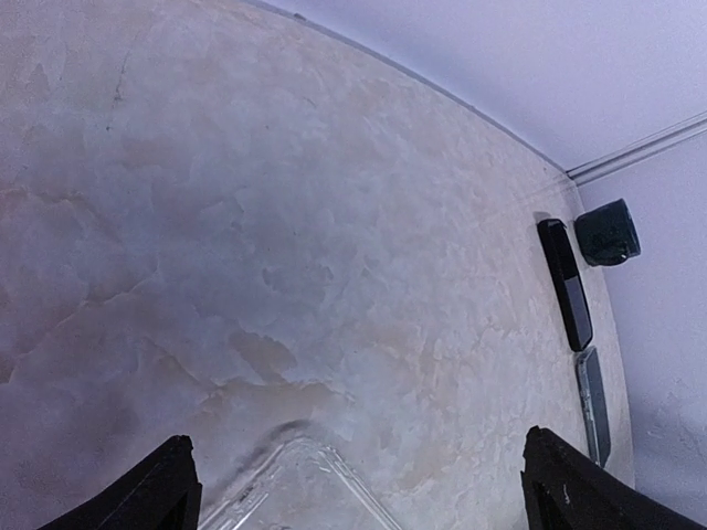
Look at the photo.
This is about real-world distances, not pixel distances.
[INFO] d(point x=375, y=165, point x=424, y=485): 180 mm
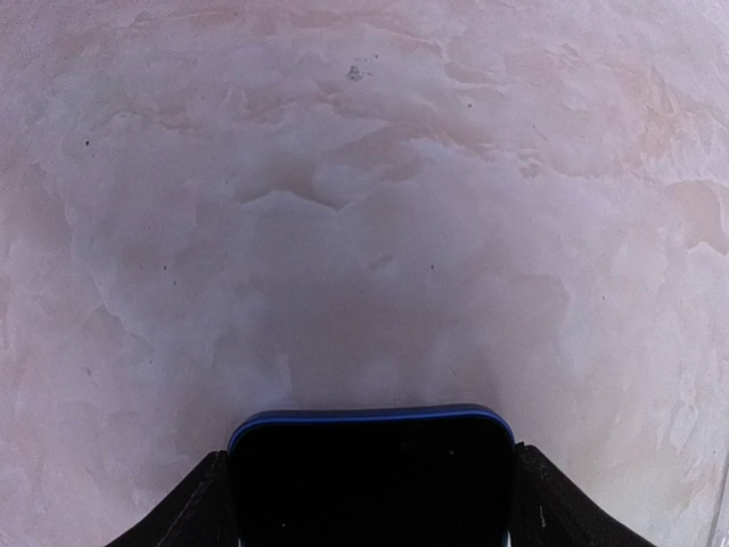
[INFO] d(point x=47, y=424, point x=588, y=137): 197 mm
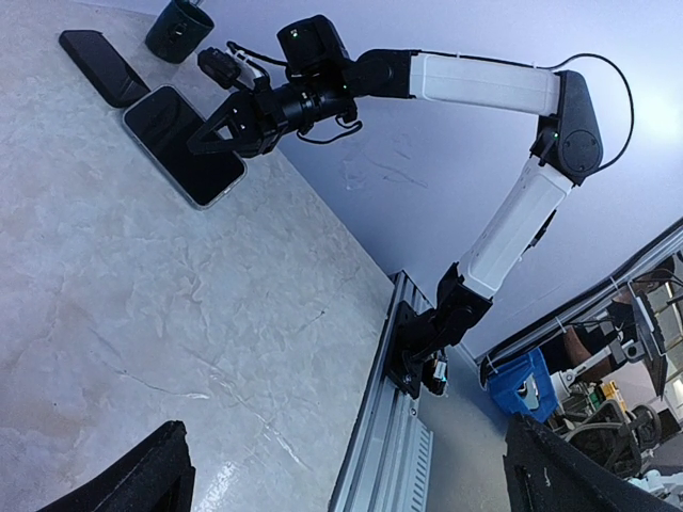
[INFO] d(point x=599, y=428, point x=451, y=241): 1841 mm
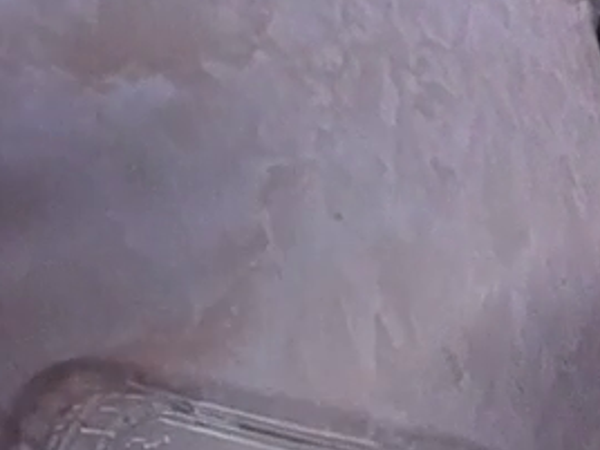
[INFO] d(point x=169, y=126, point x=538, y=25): 198 mm
